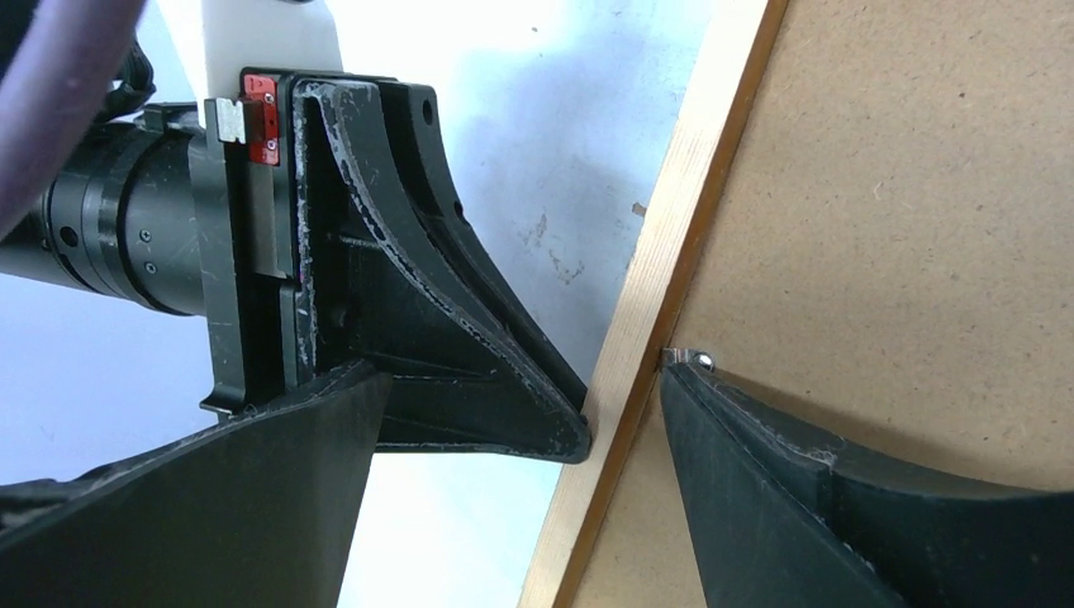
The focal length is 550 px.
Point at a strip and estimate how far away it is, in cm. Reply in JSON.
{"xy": [744, 28], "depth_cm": 13.2}
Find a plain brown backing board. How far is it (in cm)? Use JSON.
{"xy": [878, 307], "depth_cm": 12.2}
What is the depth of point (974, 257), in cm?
10.9
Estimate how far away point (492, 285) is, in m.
0.17
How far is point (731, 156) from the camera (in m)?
0.14
